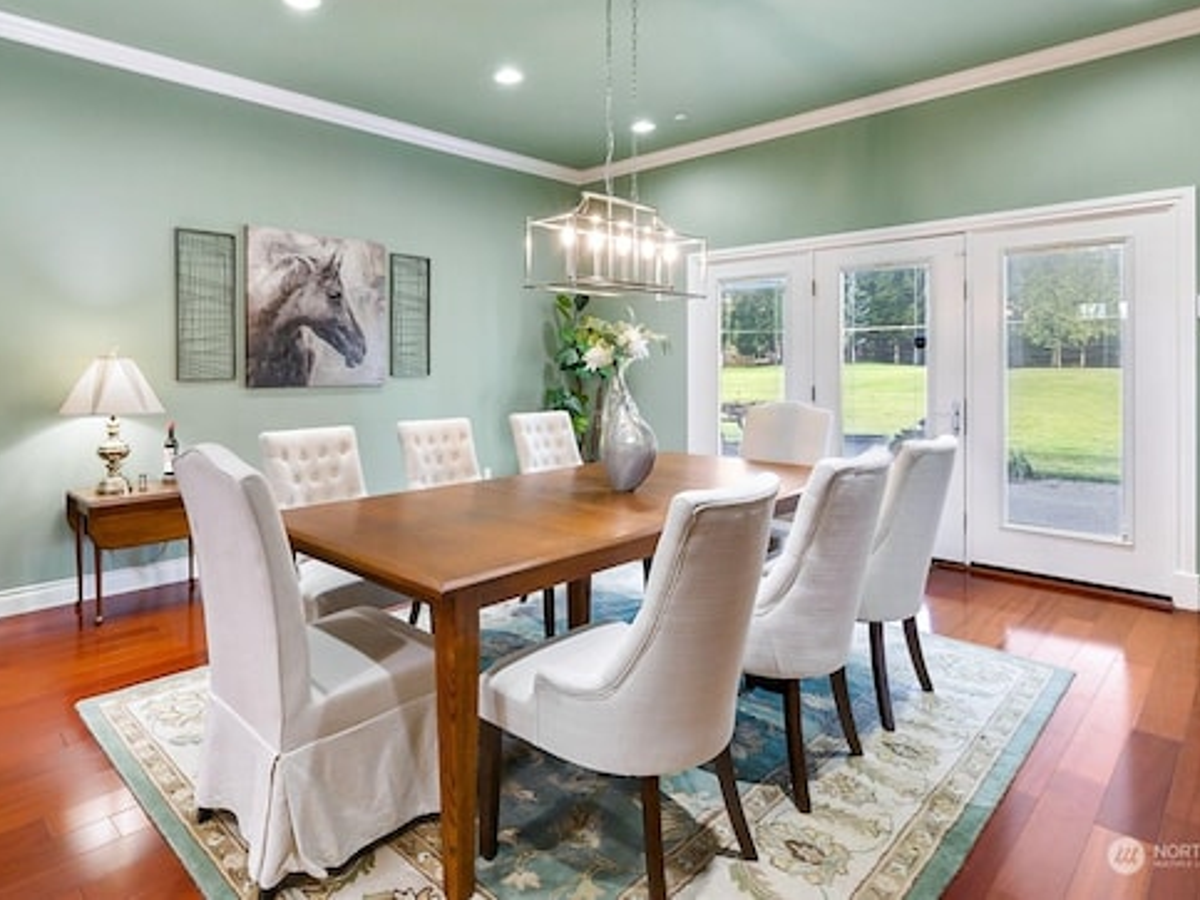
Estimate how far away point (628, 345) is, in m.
2.898
